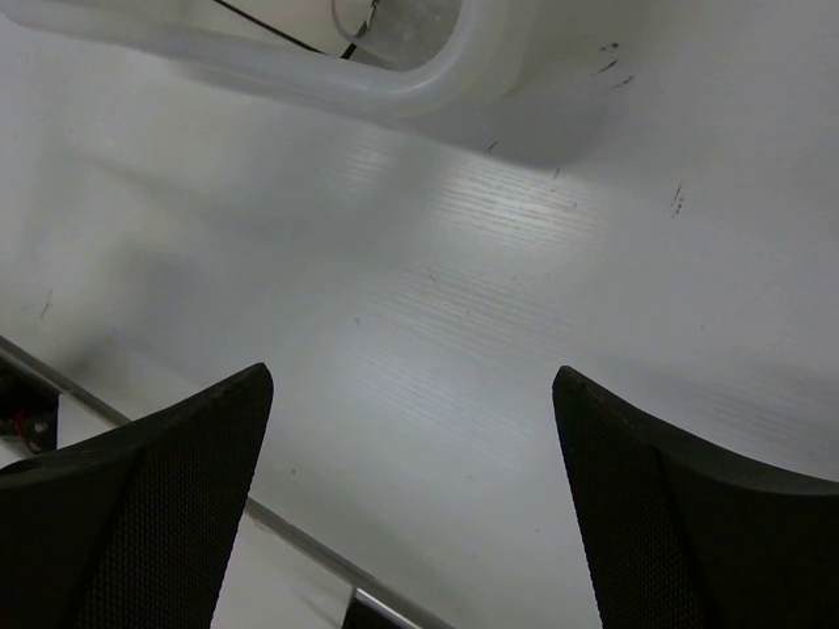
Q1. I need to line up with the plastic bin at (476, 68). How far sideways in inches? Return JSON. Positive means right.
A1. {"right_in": 0.9}

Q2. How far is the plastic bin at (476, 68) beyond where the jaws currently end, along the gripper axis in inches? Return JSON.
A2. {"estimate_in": 5.1}

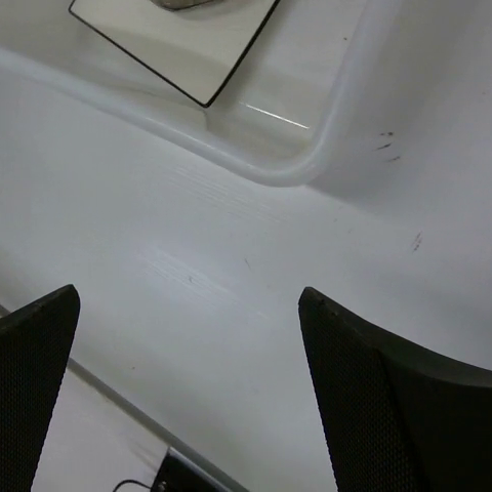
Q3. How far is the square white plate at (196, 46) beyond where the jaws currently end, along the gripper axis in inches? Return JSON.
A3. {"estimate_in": 12.9}

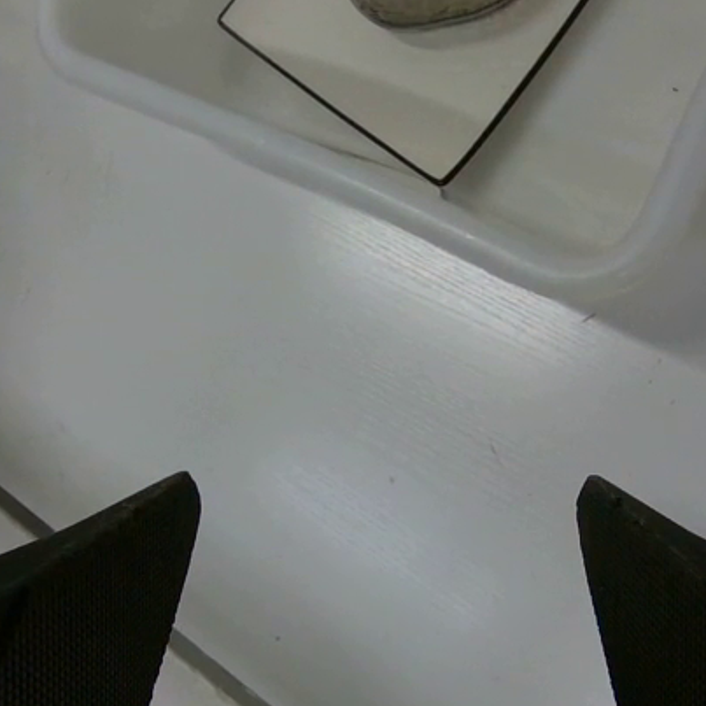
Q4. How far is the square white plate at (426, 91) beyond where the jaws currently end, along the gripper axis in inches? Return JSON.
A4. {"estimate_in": 13.1}

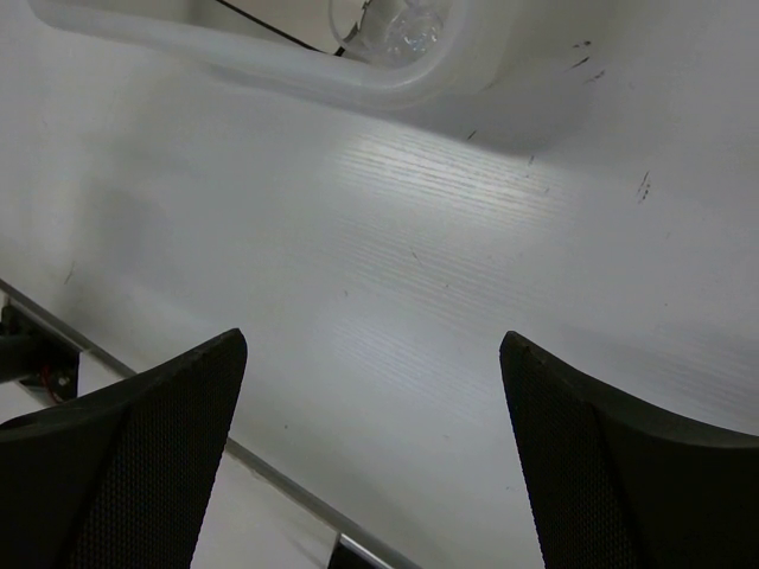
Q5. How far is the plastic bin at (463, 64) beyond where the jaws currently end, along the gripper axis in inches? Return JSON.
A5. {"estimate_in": 5.0}

